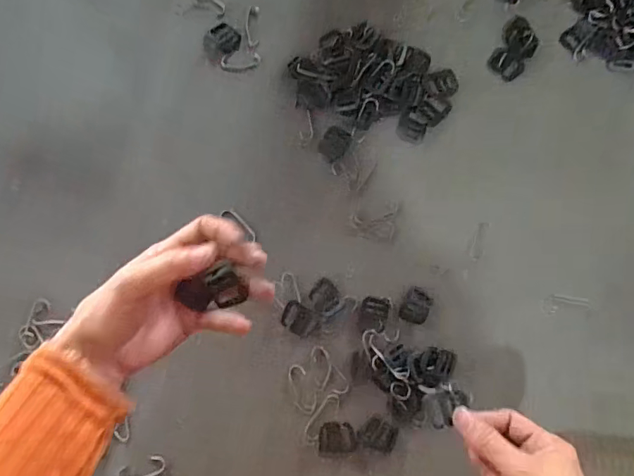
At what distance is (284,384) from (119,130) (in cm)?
29.0

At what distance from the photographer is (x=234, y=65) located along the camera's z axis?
0.48 meters

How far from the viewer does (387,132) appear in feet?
1.53

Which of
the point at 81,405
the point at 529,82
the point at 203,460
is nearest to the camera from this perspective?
the point at 81,405

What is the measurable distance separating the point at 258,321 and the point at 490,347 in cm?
21.1

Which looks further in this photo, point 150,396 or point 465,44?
point 465,44

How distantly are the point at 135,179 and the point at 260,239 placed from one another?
13.7cm

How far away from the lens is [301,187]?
462mm

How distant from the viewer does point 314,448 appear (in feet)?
1.40

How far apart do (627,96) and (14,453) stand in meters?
0.57

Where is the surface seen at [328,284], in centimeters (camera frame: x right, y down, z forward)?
(1.1, 4.2, 44.0)

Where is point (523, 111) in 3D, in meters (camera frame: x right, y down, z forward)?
(0.204, -0.125, 0.480)

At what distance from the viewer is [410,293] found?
445 millimetres

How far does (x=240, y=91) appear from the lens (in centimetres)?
47.5

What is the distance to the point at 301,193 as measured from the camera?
0.46 meters

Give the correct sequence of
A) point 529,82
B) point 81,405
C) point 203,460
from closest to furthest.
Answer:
1. point 81,405
2. point 203,460
3. point 529,82

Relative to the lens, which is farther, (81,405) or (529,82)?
(529,82)

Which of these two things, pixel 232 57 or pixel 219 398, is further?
pixel 232 57

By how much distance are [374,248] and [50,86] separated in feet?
1.15

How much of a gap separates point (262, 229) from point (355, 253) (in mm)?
89

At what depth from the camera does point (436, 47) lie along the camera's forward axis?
486 mm

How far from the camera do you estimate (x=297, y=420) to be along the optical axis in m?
0.43

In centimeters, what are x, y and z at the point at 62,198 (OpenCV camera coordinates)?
(-24.2, -3.8, 46.2)
